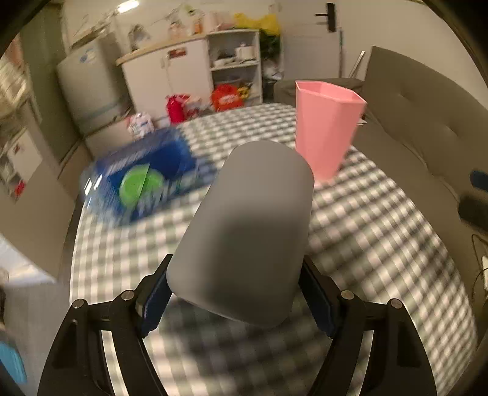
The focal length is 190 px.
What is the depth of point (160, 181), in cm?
15.2
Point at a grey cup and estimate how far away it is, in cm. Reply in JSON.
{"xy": [247, 225], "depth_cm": 8.4}
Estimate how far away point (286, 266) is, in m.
0.082
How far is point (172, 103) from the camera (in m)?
1.083
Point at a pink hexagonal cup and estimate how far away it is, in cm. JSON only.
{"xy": [325, 127], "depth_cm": 13.2}
